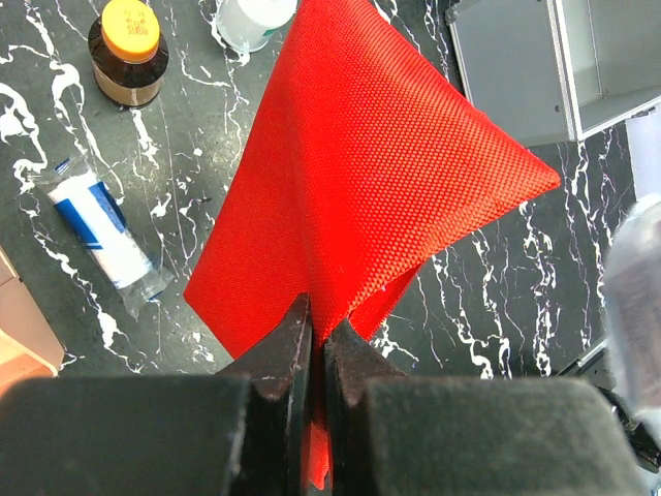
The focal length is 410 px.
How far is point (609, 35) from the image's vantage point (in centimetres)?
51.6

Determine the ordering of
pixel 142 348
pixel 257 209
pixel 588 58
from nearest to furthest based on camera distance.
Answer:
pixel 257 209 < pixel 142 348 < pixel 588 58

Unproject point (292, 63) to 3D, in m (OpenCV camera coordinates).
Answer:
(-0.010, -0.062, 0.133)

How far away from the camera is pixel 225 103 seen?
13.18 inches

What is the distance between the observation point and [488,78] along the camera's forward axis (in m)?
0.41

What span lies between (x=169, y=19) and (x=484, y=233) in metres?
0.39

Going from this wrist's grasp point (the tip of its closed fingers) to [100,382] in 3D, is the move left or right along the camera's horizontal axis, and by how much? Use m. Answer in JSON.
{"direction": "left", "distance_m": 0.017}

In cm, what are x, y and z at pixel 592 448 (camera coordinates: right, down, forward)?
(2.0, 1.5, 3.0)

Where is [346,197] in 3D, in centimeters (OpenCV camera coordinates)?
(0.6, -1.4, 10.9)

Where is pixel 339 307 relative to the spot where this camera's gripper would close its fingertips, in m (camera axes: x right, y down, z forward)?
(0.006, -0.004, -0.046)

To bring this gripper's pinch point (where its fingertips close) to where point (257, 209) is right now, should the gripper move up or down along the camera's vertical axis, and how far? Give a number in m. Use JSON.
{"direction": "up", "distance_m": 0.035}

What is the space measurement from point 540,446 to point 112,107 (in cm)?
34.2

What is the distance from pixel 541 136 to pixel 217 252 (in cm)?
35.2

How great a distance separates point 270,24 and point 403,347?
33.4 cm

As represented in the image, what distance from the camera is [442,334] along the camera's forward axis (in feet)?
1.53

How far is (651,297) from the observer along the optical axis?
0.12m

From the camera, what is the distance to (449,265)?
462 millimetres

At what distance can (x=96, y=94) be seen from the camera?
29.3cm

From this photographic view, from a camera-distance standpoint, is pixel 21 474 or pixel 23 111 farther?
pixel 23 111

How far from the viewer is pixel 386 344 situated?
1.421ft

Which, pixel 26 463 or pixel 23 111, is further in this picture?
pixel 23 111

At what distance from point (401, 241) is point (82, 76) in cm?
29.6

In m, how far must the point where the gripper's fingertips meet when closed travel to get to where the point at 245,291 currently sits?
0.03

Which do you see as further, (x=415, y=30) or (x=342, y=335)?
(x=415, y=30)

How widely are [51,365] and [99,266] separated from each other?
7.2 centimetres

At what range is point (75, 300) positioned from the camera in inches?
11.79

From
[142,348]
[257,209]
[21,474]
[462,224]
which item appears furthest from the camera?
[142,348]
